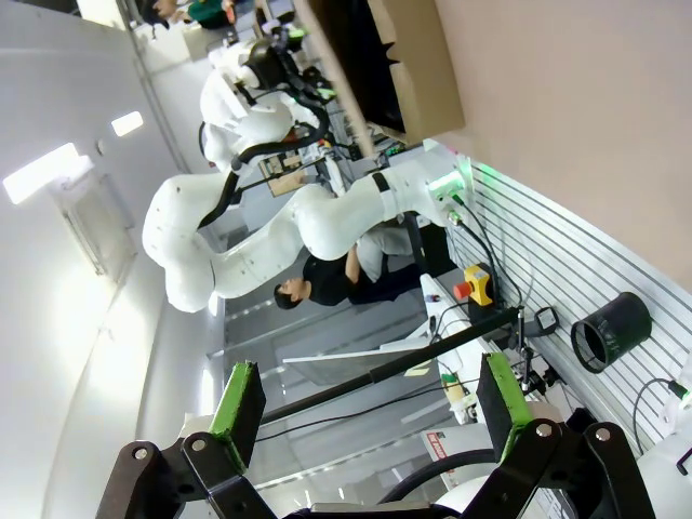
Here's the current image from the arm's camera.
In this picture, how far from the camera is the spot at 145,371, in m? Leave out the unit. 2.842
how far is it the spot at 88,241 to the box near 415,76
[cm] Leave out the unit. 296.0
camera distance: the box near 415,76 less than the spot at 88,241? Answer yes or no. yes
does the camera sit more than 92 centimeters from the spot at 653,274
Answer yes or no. no
